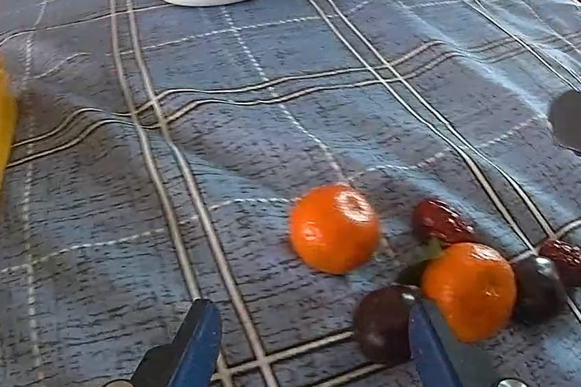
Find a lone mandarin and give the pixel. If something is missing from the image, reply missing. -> (333,227)
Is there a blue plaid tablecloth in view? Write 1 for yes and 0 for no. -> 1
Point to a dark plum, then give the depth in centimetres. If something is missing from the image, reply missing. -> (383,323), 13.5 cm
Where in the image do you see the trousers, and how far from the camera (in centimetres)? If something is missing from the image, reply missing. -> missing
